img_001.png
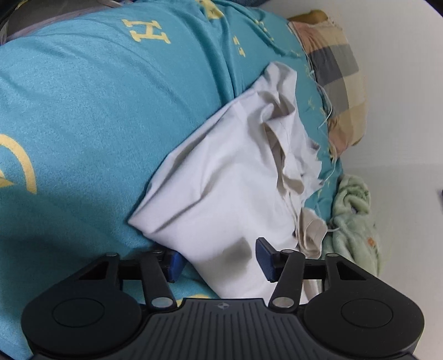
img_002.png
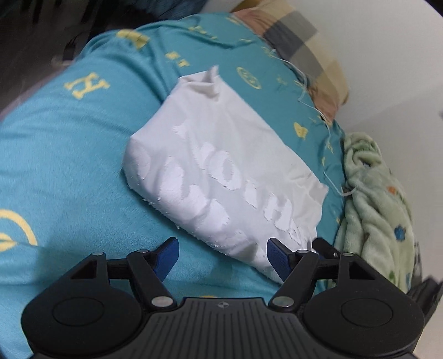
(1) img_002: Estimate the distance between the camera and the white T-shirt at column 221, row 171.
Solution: 188 millimeters
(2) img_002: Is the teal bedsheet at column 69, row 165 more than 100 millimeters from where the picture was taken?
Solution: Yep
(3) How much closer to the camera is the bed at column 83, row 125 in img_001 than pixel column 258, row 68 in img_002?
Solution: 407 millimeters
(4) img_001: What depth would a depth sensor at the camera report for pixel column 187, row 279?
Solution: 161 millimeters
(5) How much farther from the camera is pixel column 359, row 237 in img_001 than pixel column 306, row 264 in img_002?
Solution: 494 millimeters
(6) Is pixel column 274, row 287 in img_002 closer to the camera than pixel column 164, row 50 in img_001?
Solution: Nope
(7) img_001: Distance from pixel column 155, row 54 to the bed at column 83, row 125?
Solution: 103 millimeters
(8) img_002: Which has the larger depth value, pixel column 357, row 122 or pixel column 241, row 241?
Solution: Pixel column 357, row 122
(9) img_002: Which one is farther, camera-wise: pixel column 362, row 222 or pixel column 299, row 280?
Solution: Pixel column 362, row 222
